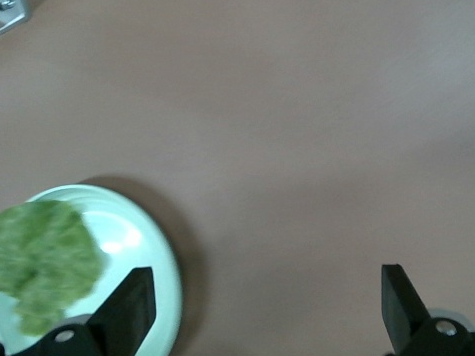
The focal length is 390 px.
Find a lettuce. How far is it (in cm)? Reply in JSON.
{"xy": [42, 258], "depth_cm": 36.4}
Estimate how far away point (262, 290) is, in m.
0.35
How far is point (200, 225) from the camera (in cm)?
35.7
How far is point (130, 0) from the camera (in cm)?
37.2
